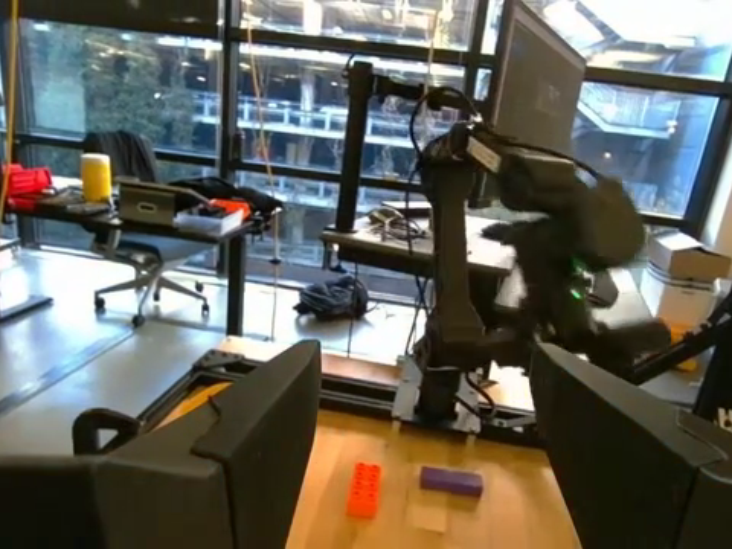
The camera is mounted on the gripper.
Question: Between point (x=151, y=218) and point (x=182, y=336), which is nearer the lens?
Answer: point (x=151, y=218)

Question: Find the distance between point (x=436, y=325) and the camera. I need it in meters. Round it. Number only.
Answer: 0.6

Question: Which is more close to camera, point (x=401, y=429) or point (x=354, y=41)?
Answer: point (x=401, y=429)

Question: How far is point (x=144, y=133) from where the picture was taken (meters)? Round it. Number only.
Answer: 3.6

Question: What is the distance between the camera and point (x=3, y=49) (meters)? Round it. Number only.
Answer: 3.5

